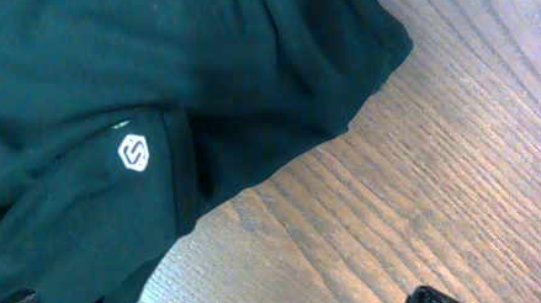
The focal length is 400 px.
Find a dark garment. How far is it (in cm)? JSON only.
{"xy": [32, 62], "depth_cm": 23.2}
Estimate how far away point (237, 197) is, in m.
0.250
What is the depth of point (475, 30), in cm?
27.5
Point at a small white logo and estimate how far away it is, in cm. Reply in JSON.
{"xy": [133, 149], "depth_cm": 20.9}
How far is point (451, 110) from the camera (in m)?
0.271
